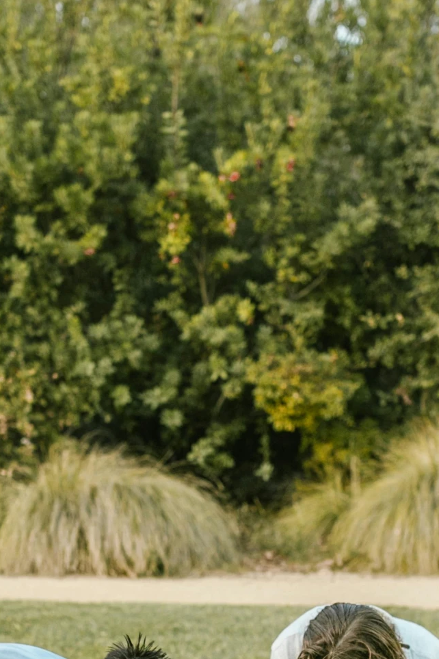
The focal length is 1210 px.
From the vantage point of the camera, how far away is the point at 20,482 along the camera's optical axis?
963 centimetres

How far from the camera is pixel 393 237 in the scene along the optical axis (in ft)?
36.5

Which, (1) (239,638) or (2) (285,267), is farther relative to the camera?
(2) (285,267)

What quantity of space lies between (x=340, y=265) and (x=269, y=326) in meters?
0.86

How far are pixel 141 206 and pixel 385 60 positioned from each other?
100 inches

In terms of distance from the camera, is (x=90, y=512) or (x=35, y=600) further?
(x=90, y=512)

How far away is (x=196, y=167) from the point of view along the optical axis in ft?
32.7

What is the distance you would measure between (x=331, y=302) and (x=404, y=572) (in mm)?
2803

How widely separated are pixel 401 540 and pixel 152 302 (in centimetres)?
322

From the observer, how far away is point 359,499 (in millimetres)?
9602

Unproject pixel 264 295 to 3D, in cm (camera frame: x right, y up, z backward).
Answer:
(39, 27, -1039)

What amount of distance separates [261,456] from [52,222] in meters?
2.95

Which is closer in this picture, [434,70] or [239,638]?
[239,638]

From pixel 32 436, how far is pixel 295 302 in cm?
253

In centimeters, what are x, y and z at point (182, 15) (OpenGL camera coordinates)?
(-29, 253, -1027)

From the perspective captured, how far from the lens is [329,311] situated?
430 inches

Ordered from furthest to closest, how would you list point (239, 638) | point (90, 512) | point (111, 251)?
point (111, 251), point (90, 512), point (239, 638)

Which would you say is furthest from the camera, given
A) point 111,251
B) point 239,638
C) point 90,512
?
point 111,251

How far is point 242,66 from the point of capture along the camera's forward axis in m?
10.8

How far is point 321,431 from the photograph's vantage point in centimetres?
1061

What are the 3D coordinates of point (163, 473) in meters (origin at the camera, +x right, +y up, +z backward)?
(-0.48, -1.22, -10.30)

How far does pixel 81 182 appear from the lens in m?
10.1

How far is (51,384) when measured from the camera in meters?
9.86
